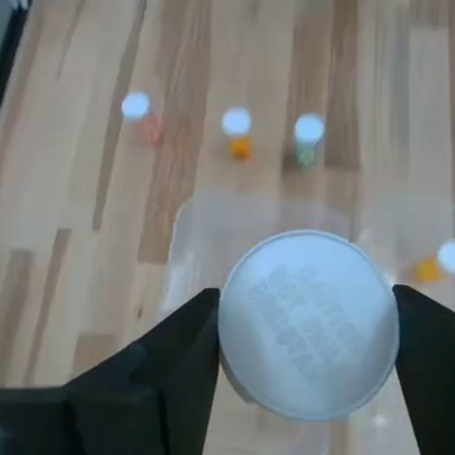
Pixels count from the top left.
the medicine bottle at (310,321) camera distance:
9.4 cm
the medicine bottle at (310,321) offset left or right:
0.3 cm right
